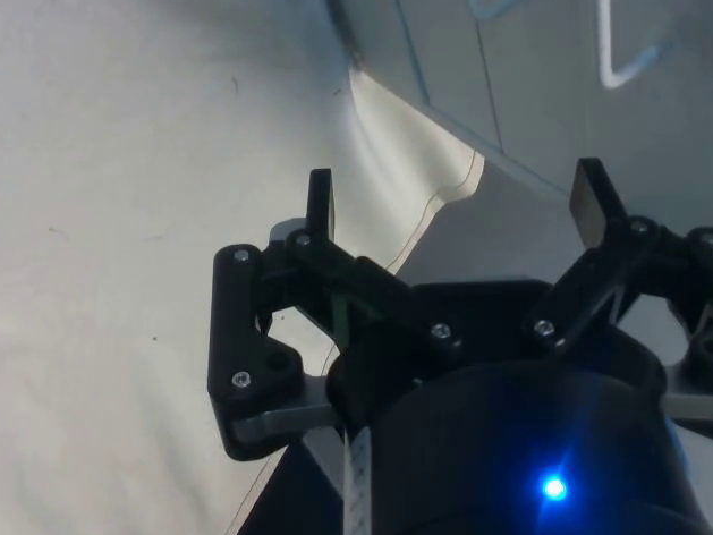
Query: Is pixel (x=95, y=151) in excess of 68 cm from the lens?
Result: No.
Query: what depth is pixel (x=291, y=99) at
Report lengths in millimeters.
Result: Depth: 526 mm.
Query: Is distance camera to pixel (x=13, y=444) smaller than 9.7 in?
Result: No.
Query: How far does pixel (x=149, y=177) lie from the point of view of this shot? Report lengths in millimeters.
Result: 502 mm, roughly.
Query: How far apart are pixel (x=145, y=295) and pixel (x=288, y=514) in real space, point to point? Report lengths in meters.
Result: roughly 0.423 m
